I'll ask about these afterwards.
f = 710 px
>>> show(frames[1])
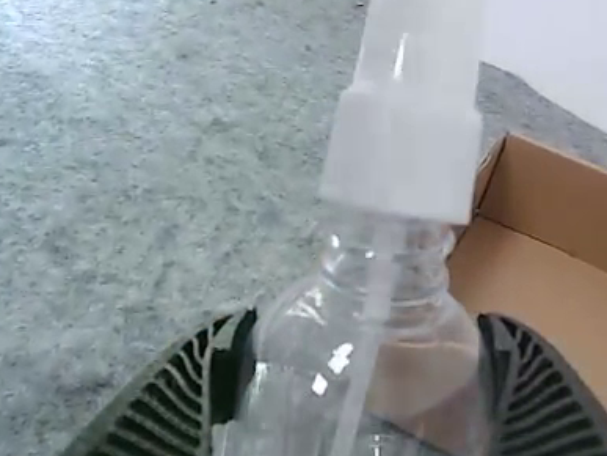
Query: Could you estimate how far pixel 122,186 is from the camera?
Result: That's 0.333 m.
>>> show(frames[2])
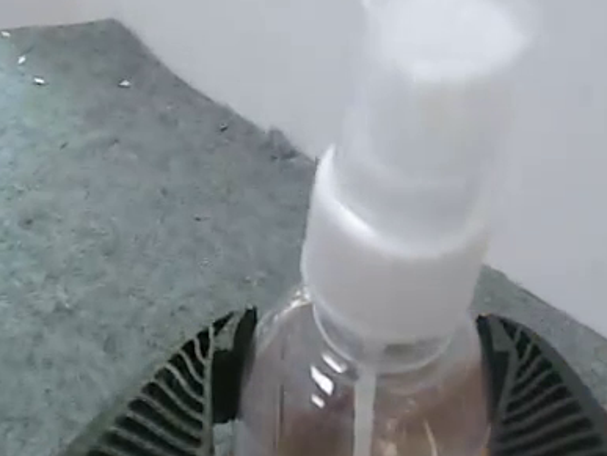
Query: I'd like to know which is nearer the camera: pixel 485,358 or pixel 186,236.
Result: Pixel 485,358 is nearer the lens.
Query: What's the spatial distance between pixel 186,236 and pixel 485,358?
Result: That's roughly 0.369 m.
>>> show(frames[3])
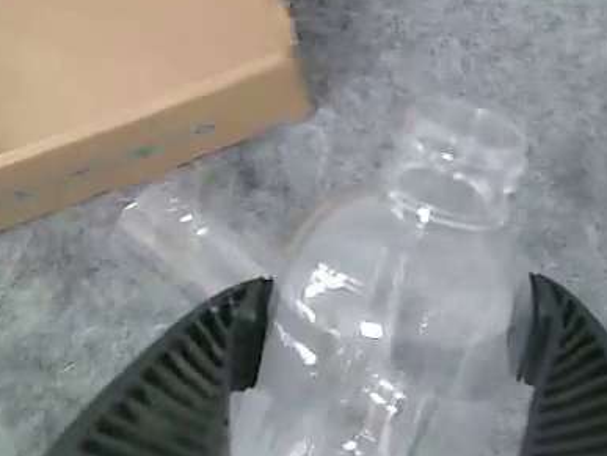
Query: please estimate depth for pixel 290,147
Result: 0.270 m, roughly.
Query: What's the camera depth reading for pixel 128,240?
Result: That's 0.284 m.
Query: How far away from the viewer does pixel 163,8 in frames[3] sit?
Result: It's about 0.291 m away.
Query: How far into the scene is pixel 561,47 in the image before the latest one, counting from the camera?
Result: 0.430 m from the camera.
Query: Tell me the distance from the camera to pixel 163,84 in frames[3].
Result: The depth is 0.288 m.
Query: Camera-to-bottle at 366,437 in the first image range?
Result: 0.115 m or so.
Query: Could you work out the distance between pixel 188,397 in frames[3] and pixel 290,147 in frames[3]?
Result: Roughly 0.175 m.
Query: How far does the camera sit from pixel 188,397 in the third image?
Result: Maybe 0.105 m.
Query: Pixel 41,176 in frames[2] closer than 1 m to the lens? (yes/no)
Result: yes
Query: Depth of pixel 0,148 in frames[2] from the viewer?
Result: Maybe 0.518 m.
